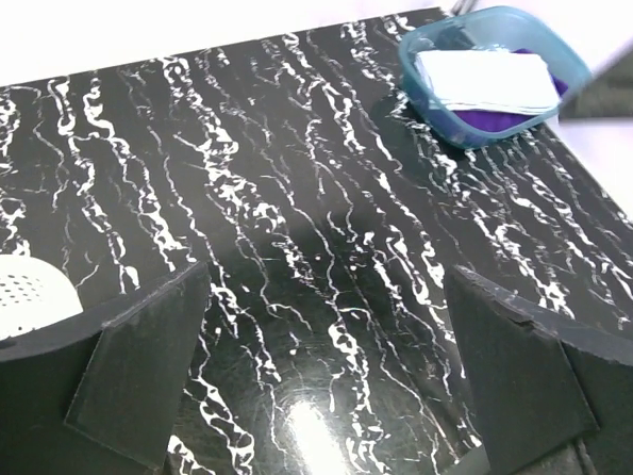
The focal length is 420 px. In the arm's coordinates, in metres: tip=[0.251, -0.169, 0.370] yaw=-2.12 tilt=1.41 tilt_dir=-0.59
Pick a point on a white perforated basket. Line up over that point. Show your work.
White perforated basket: pixel (33, 296)
Spot straight below the gripper: (255, 406)
Error right in the picture ≈ -0.235 m
Error up in the picture ≈ 0.088 m
Picture right, in the arm's axes = (cos(yaw), sin(yaw)) = (cos(-2.12), sin(-2.12)) = (-0.522, -0.853)
Picture up, in the arm's axes = (-sin(yaw), cos(yaw)) = (0.853, -0.522)
Move = error right · picture right + error up · picture up = -0.235 · (-0.522, -0.853) + 0.088 · (0.853, -0.522) = (0.198, 0.155) m
Target = tip + move = (0.251, -0.169) + (0.198, 0.155) = (0.449, -0.014) m
Length of the move = √(0.198² + 0.155²) = 0.251 m
Lined up before moving (within 0.02 m)? 0.251 ≥ 0.02, so no
